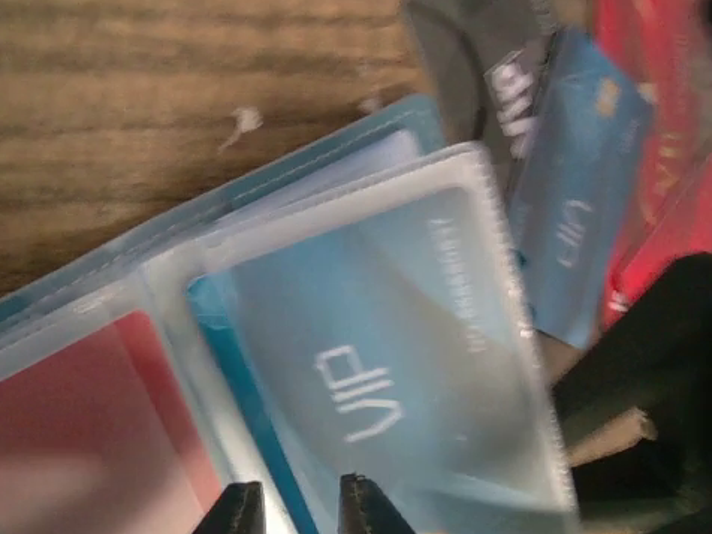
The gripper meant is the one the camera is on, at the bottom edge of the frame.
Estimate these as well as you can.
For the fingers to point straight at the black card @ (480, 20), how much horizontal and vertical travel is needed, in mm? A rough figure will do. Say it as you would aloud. right forty-seven millimetres, up seventy-four millimetres
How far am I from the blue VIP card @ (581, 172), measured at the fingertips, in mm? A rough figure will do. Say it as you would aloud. one hundred forty-two millimetres
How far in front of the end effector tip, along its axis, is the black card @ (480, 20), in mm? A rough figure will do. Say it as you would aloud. ninety-seven millimetres
